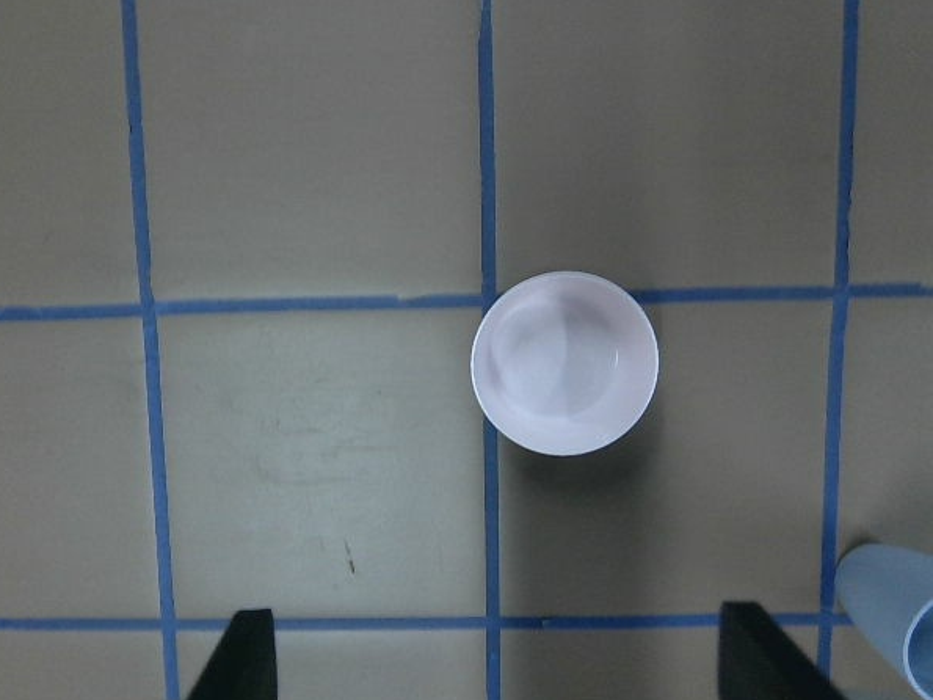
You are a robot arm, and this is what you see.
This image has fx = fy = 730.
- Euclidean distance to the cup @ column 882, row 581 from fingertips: 413 mm
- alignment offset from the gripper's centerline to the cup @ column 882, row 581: right 269 mm, then down 116 mm
